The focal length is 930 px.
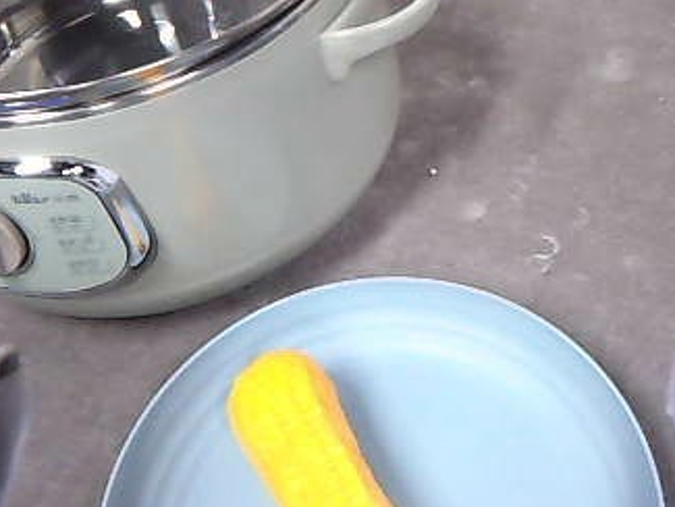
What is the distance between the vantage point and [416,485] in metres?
0.36

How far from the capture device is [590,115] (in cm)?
47.7

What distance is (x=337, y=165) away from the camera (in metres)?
0.40

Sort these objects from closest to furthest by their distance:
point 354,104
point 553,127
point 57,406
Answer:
1. point 354,104
2. point 57,406
3. point 553,127

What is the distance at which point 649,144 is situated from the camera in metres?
0.46

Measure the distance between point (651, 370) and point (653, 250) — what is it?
63 millimetres

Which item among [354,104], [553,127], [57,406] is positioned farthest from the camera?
[553,127]

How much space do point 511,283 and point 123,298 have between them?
16.9cm

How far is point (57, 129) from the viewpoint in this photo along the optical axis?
33.0 cm

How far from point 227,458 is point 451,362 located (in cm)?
9.9

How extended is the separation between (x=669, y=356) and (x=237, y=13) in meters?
0.28

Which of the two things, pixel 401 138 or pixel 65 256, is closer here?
pixel 65 256

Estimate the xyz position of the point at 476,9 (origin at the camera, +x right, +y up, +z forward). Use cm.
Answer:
(8.3, 14.6, 55.0)

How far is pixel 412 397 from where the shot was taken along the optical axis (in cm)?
38.7

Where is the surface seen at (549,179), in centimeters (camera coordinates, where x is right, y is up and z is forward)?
(10.4, 3.6, 45.5)

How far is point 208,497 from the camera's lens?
370mm

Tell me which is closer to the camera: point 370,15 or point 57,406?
point 370,15

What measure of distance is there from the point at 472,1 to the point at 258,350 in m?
0.27

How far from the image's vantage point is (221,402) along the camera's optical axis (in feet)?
1.27

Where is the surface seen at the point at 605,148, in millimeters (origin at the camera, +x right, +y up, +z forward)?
(133, 52, 461)

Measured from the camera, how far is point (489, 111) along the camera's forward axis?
1.615 ft

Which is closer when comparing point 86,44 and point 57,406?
point 57,406

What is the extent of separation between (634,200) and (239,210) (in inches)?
7.44
